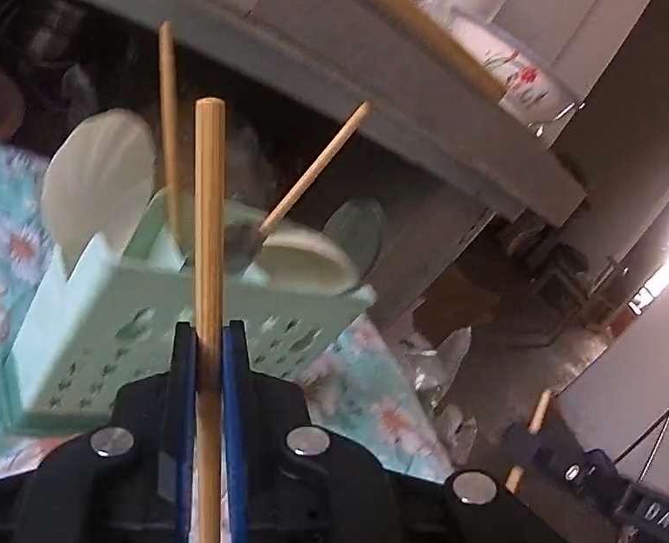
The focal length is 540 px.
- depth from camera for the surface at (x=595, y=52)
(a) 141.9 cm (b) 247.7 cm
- a
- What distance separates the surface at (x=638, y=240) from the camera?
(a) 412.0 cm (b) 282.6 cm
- a
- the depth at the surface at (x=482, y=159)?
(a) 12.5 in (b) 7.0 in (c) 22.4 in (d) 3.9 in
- c
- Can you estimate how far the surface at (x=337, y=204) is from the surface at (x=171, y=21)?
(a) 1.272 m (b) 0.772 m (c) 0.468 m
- c
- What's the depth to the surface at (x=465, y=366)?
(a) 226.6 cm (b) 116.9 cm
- a
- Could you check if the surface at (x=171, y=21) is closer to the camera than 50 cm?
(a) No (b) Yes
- b
